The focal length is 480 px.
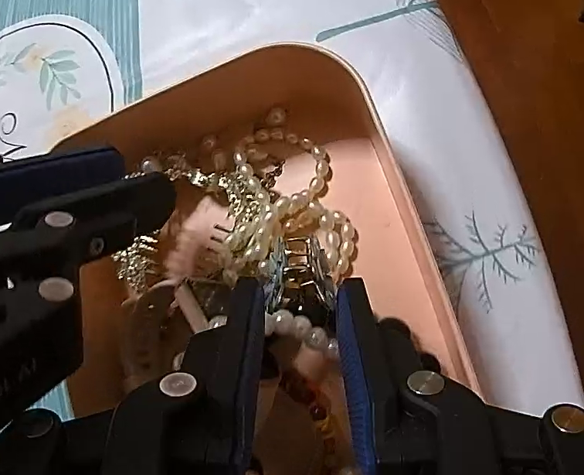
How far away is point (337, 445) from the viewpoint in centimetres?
16.1

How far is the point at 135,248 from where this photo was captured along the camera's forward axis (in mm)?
187

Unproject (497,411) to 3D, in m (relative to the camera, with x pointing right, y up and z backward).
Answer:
(0.037, -0.033, -0.077)

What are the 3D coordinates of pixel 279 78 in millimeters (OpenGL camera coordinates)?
(-5, 58, -168)

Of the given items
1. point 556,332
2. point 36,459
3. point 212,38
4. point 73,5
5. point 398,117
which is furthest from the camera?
point 73,5

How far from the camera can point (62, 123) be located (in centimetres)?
23.0

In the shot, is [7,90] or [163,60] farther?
[7,90]

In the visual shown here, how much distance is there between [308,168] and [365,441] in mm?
128

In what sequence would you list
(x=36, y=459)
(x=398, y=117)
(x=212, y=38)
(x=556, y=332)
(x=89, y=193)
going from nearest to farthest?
(x=36, y=459)
(x=89, y=193)
(x=556, y=332)
(x=398, y=117)
(x=212, y=38)

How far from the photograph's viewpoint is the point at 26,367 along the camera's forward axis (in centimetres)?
6.5

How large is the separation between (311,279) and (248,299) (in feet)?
0.207

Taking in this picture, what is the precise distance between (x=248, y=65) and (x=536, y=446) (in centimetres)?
14.4

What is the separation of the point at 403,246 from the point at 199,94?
0.094 m

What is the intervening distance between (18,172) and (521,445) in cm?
13.8

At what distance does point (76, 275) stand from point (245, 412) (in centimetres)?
4.5

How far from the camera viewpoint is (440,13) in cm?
19.1

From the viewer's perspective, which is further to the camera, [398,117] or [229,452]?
[398,117]

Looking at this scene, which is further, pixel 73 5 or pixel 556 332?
pixel 73 5

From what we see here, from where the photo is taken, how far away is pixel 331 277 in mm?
174

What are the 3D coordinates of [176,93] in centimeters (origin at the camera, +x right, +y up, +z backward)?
(-4.2, 5.1, -16.3)

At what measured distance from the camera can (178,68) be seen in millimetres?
216

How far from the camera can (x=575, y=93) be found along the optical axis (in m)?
0.785

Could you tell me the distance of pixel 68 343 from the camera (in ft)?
0.243
